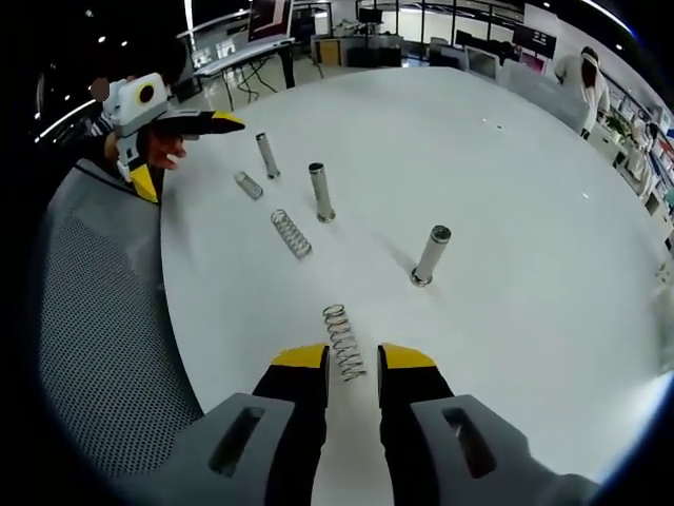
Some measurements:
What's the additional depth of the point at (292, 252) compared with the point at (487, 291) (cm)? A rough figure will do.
approximately 4 centimetres

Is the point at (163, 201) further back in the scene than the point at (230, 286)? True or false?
true

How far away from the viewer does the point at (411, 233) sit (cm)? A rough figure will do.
approximately 19 centimetres

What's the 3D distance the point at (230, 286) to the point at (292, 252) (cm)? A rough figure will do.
approximately 6 centimetres

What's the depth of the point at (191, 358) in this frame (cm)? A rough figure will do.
approximately 14 centimetres

